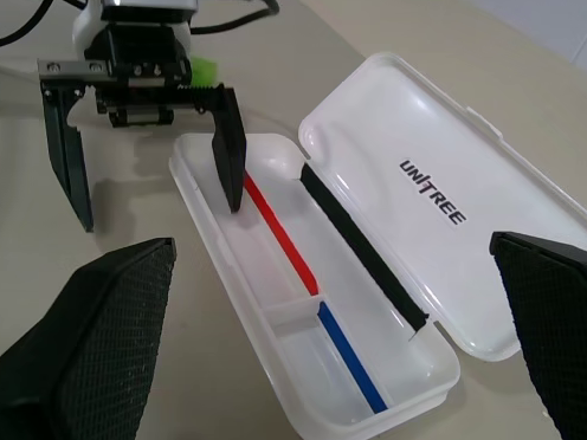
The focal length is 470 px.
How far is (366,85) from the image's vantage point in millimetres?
308

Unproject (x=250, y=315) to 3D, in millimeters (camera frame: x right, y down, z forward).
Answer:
(-21, 47, 230)

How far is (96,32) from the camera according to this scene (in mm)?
253

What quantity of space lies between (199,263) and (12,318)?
9.1cm

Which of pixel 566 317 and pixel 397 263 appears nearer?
pixel 566 317

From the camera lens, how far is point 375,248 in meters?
0.271

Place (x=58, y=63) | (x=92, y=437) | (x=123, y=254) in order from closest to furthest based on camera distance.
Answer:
(x=92, y=437), (x=123, y=254), (x=58, y=63)

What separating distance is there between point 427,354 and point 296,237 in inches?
4.00

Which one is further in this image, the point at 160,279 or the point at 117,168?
the point at 117,168

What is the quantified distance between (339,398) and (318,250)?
0.092 meters

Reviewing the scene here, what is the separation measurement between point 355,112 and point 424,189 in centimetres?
7.2

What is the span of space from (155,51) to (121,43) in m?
0.018

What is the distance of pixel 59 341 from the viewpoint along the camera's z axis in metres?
0.061

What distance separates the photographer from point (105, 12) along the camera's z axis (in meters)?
0.228

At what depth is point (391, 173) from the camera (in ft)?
0.935

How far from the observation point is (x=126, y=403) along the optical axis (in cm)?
7.3

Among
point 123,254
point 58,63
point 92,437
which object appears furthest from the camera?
point 58,63

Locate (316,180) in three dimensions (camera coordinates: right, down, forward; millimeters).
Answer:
(15, -26, 304)

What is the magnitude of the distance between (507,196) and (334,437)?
0.494 feet

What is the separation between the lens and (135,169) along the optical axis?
0.966 feet

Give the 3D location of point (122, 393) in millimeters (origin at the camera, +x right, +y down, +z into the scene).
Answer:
(-26, 27, 72)

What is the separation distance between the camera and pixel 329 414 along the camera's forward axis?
0.696ft

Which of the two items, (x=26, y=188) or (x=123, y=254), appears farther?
(x=26, y=188)
